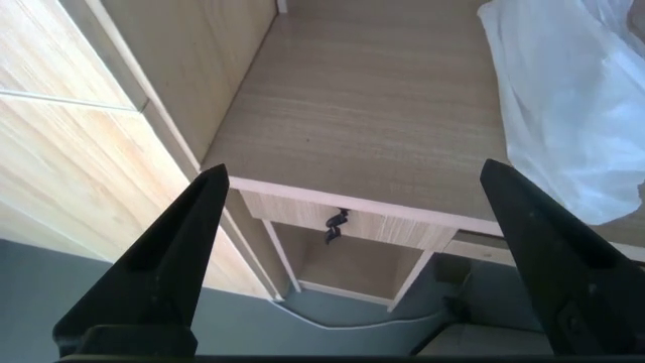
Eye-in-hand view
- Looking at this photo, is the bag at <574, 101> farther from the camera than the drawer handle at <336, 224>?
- No
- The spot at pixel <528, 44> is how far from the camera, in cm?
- 35.4 centimeters
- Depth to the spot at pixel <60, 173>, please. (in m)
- 0.437 meters
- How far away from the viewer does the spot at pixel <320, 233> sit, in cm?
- 97.2 centimeters
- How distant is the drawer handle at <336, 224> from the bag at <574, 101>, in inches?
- 10.5 inches
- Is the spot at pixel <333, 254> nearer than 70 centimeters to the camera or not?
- No
